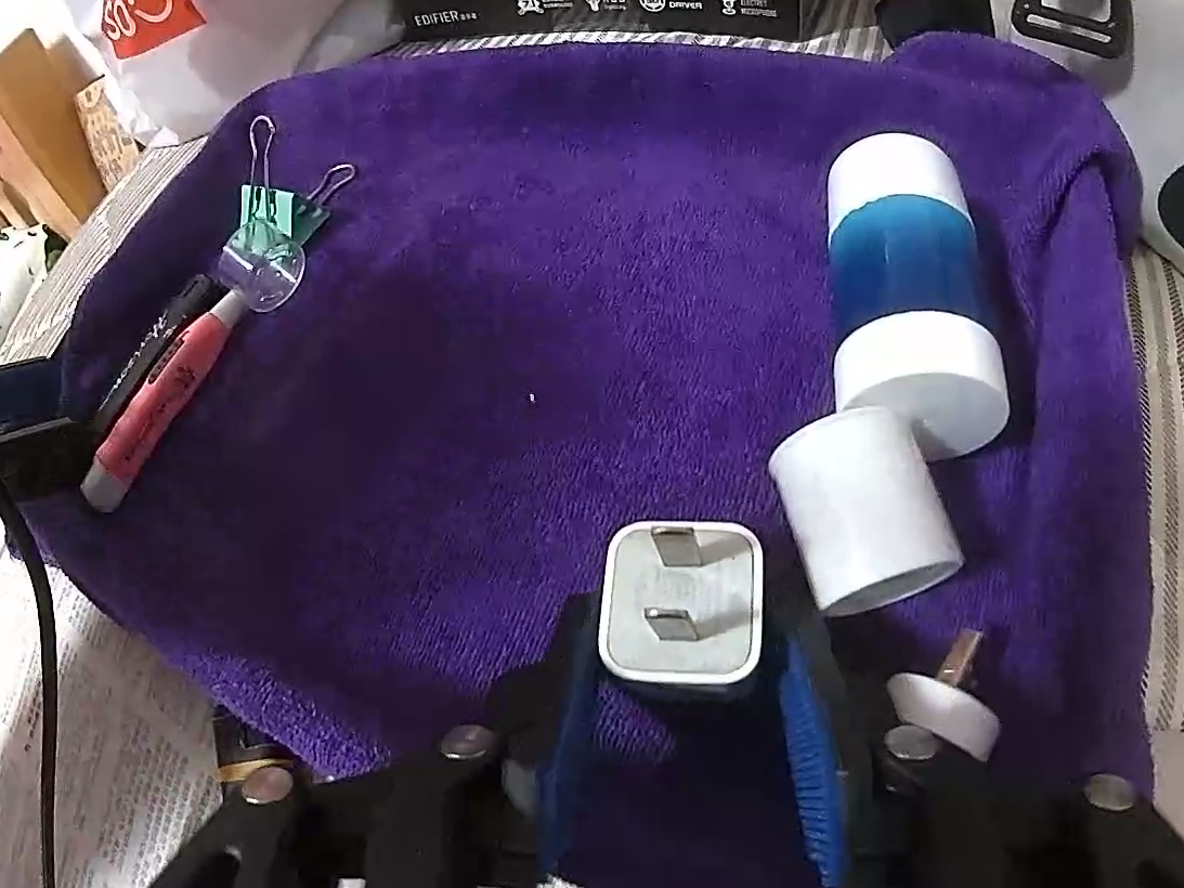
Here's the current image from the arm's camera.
Is the white plug charger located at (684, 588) wider than what fits between fingers that open to 5 centimeters? Write 1 for yes and 0 for no.
0
Would you say the purple towel located at (557, 324) is closer to the viewer than the white plug charger, or farther from the viewer?
farther
Toward the purple towel located at (557, 324) in the image: is the white plug charger moved up or down?
up
